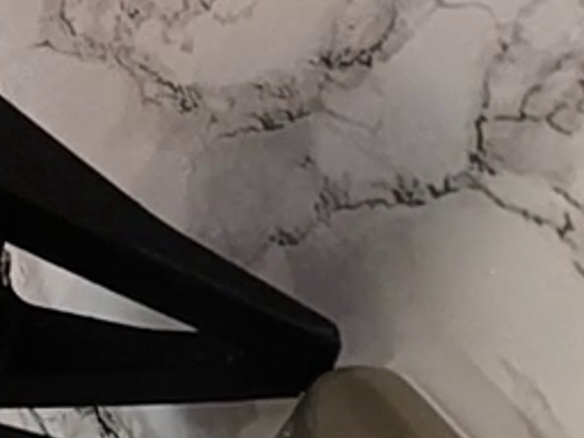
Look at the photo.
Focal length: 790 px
At what distance from the camera does the spot at pixel 532,149 appear? (in inches) Depth: 4.9 inches.
Please report the distance between the lens and the spot at pixel 249,156. (in inches) Its depth is about 6.6 inches.
Tell me which of the spot at pixel 5,231 and the spot at pixel 411,384 sits nearer to the lens. It's the spot at pixel 5,231.
Check which of the spot at pixel 99,293 and the spot at pixel 379,167 is farther from the camera. The spot at pixel 99,293 is farther.
If I'm looking through this camera, how far away is the spot at pixel 407,404? (in inches) Looks like 4.4 inches.
